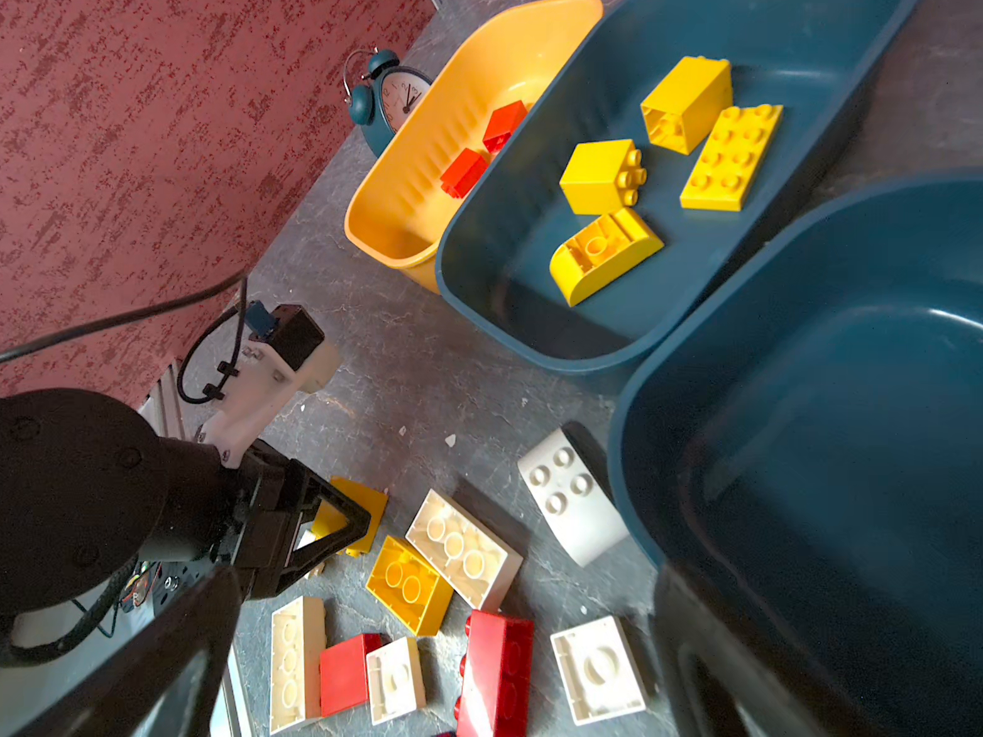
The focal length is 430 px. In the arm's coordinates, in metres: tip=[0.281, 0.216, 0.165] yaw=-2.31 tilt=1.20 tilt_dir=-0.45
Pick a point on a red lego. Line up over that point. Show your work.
Red lego: at (493, 704)
Where the gripper would land: (616, 635)
Gap right in the picture ≈ -0.055 m
Gap up in the picture ≈ -0.023 m
Picture right, in the arm's axes = (cos(yaw), sin(yaw)) = (cos(-2.31), sin(-2.31)) = (-0.674, -0.739)
Picture up, in the arm's axes = (-sin(yaw), cos(yaw)) = (0.739, -0.674)
Move = gap right × picture right + gap up × picture up = -0.055 × (-0.674, -0.739) + (-0.023) × (0.739, -0.674) = (0.020, 0.056) m
New position = tip + move = (0.281, 0.216) + (0.020, 0.056) = (0.301, 0.272) m
Distance to move = √(0.020² + 0.056²) = 0.059 m
Lined up before moving (within 0.02 m)? 0.059 ≥ 0.02, so no
